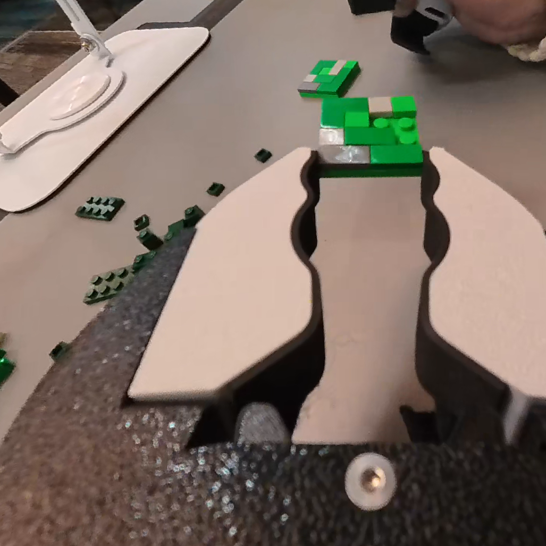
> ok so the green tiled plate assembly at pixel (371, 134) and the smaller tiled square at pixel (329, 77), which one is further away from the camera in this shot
The farther one is the smaller tiled square.
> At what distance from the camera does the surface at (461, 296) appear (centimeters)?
Close to 7.5 cm.
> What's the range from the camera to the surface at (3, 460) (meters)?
The depth is 0.069 m.
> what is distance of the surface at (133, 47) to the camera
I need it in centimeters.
That's 44.1 cm.
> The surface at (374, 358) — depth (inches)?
The camera is 6.6 in from the surface at (374, 358).
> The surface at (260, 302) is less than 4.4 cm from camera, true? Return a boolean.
False
